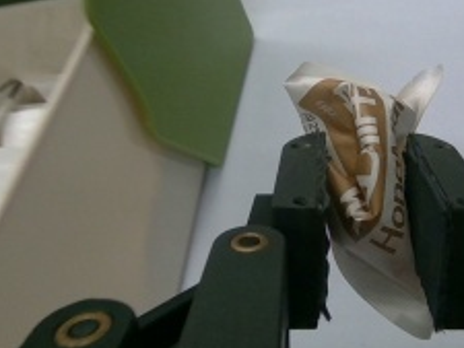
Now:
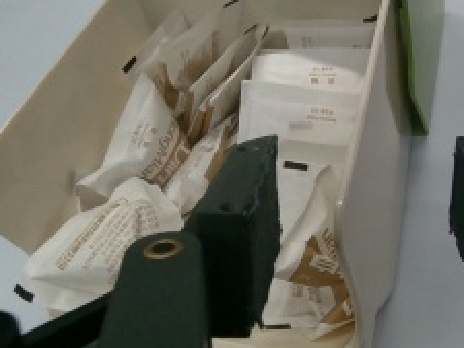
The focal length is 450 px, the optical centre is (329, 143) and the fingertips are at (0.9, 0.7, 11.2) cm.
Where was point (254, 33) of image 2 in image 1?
[4, 92]
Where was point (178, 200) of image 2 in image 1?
out of view
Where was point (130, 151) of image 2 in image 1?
out of view
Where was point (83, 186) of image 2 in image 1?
out of view
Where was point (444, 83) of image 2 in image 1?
[247, 108]
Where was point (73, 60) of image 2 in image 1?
out of view
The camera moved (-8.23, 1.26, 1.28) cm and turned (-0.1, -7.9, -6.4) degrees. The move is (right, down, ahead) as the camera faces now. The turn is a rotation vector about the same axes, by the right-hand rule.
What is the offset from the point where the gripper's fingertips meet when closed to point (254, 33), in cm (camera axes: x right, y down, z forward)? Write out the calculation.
In image 1: (4, 92)
Lens distortion: small
With the camera's turn undone = (4, 92) rotated by (0.1, 7.9, 6.4) degrees = (97, 66)
Shift in x = 97 − 254 = -157 px
Pixels from centre = 97 − 329 = -232 px
Depth = (focal length × move right − pixels from centre × move ahead) / shift = (450 × (-8.23) − (-232) × 1.28) / (-157) = (-3703.5 − (-296.96)) / (-157) = -3406.54 / (-157) = 21.7 cm
Right of the camera = (x − centre x) × depth / focal length = (254 − 329) × 21.7 / 450 = -3.6 cm
Down from the camera = (y − centre y) × depth / focal length = (33 − 143) × 21.7 / 450 = -5.3 cm
Offset = (right, down, depth) − fingertips = (-3.6, -5.3, 21.7) − (0.9, 0.7, 11.2) = (-4.5, -6.0, 10.5) cm
If I closed now, would that point be between the fingertips? no
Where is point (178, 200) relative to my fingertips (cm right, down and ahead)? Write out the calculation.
In image 1: out of view, so can't triangulate
Depth by eye ≈ 19.1 cm
Right of the camera = (x − centre x) × depth / focal length = (178 − 329) × 19.1 / 450 = -6.4 cm
Down from the camera = (y − centre y) × depth / focal length = (200 − 143) × 19.1 / 450 = 2.4 cm
Offset = (right, down, depth) − fingertips = (-6.4, 2.4, 19.1) − (0.9, 0.7, 11.2) = (-7.3, 1.7, 7.9) cm
If I closed now, would that point be between the fingertips? no
